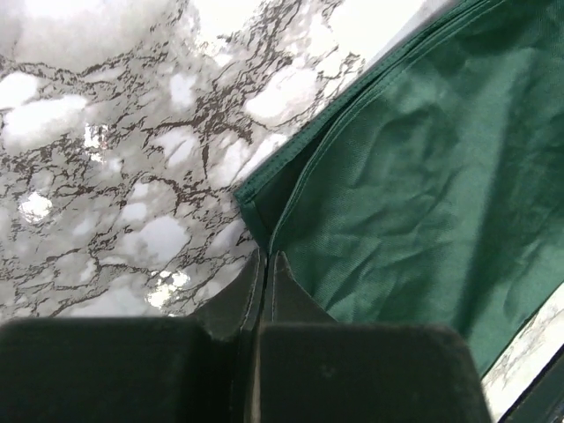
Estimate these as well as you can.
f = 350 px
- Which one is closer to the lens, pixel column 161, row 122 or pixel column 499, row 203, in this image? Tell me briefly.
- Pixel column 161, row 122, I think.
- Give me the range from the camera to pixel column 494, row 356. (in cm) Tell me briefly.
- The camera is 28.0 cm from pixel column 494, row 356.
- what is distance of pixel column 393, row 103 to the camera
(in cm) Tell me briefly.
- 19.0 cm, roughly.
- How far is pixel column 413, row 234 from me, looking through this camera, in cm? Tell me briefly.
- Roughly 22.1 cm.
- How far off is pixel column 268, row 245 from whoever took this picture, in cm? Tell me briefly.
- The depth is 18.3 cm.
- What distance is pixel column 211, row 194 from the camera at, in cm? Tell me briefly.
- Somewhere near 16.9 cm.
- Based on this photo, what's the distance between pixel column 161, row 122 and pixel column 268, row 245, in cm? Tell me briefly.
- They're about 7.9 cm apart.
